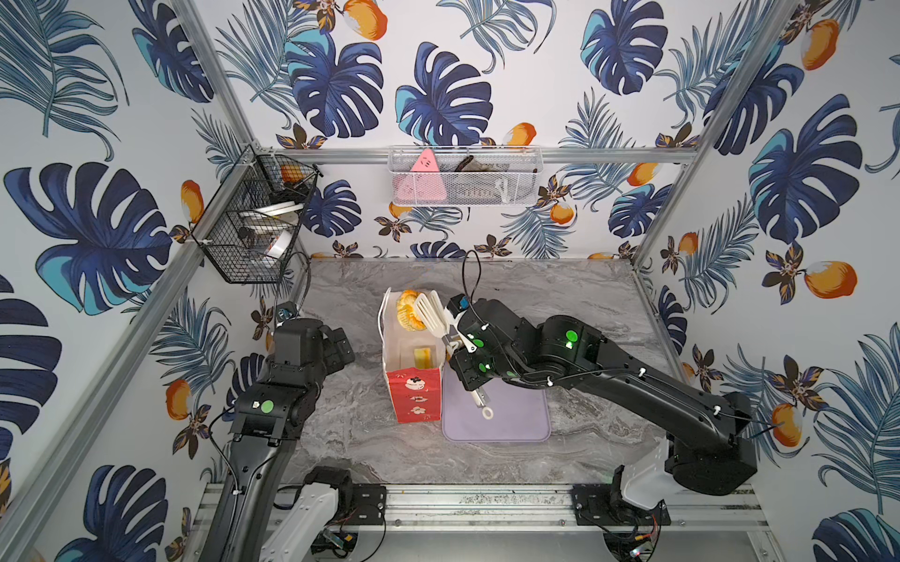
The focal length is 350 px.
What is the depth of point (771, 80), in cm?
75.2
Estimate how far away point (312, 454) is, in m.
0.831
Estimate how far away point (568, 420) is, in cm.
88.3
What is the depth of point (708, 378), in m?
0.928
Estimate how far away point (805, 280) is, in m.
0.665
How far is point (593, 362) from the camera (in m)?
0.411
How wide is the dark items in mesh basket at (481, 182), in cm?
11.1
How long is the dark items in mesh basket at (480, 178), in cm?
18.0
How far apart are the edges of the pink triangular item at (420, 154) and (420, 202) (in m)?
0.119
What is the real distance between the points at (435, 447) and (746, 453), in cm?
61.3
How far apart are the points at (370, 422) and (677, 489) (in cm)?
65.1
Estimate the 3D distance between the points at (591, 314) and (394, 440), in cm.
69.0
